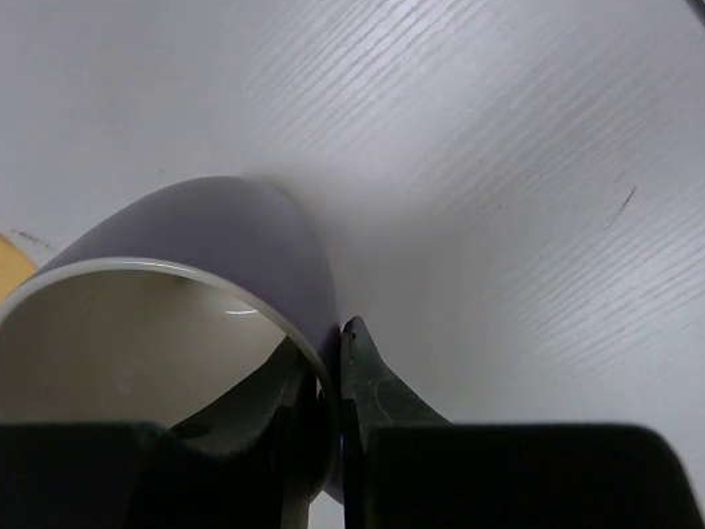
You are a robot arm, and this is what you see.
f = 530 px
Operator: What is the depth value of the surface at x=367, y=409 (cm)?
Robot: ~8.3 cm
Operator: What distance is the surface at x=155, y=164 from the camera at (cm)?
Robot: ~22.9 cm
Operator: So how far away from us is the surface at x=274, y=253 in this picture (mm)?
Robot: ~134 mm
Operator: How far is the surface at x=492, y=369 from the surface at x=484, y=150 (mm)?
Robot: ~95 mm
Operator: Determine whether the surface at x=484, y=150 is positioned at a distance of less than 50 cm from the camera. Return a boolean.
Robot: true
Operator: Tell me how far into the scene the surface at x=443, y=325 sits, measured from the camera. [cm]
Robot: ~22.9 cm
